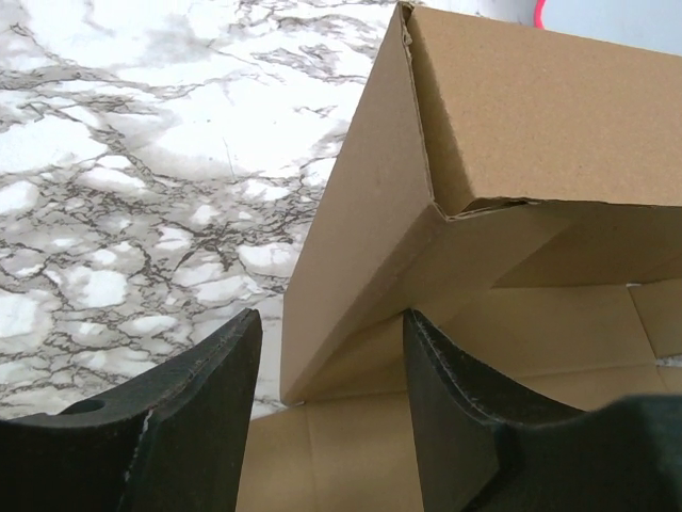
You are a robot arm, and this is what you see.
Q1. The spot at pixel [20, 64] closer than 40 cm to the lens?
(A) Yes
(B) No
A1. (A) Yes

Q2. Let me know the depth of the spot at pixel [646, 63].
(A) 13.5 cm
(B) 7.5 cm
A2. (A) 13.5 cm

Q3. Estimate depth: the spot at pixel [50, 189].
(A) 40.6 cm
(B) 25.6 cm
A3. (B) 25.6 cm

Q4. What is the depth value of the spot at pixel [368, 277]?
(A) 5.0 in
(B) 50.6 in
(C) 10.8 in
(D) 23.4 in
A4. (A) 5.0 in

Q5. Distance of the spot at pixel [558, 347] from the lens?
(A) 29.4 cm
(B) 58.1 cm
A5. (A) 29.4 cm

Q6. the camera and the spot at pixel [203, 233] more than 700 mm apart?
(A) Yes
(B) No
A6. (B) No

